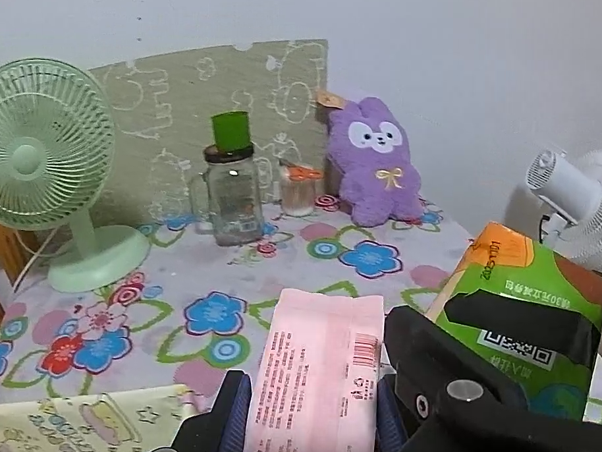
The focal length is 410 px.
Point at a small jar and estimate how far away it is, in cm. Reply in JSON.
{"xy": [300, 190], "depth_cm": 63.5}
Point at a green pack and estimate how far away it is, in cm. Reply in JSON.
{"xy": [530, 325], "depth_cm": 10.7}
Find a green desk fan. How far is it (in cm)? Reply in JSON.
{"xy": [36, 161], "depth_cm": 35.9}
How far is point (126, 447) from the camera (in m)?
0.250
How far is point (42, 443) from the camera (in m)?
0.233
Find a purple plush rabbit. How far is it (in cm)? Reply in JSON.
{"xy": [375, 161], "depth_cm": 60.1}
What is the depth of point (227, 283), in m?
0.508
